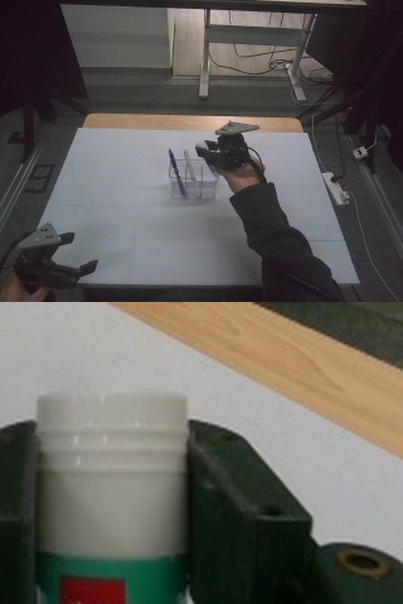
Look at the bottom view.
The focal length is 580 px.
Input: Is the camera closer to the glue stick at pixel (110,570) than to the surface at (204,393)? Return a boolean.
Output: true
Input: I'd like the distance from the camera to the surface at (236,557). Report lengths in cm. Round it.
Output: 8 centimeters
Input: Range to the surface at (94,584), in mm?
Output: 86 millimeters
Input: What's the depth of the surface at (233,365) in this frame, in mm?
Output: 420 millimeters
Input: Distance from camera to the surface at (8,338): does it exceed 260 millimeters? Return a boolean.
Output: true
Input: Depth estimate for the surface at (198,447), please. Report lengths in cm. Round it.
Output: 9 centimeters
